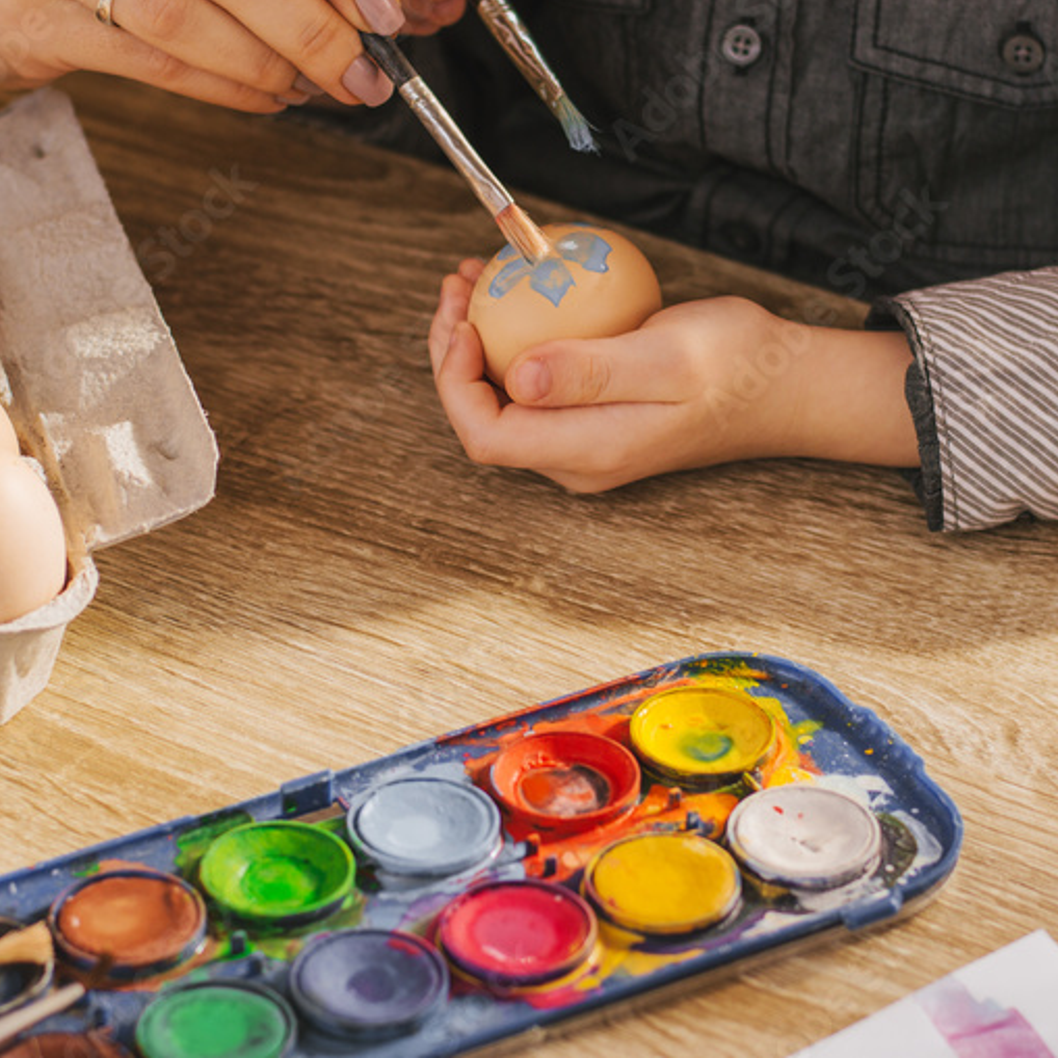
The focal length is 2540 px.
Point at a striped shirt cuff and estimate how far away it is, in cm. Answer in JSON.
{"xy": [1029, 398], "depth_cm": 62.9}
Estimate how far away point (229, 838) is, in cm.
51.3
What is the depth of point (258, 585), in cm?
59.6
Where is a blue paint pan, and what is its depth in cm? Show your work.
Pixel: (366, 982)
Opposite edges: (287, 984), (445, 982)
Apparent span = √((445 - 287)² + (984 - 982)²) = 158 px
True span ≈ 3.0 cm
Depth = focal length · true span / apparent span = 2540 · 3.0 / 158 = 48.2 cm
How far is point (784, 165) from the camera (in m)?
0.780
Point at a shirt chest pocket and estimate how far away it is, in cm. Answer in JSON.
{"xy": [1021, 104], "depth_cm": 73.5}
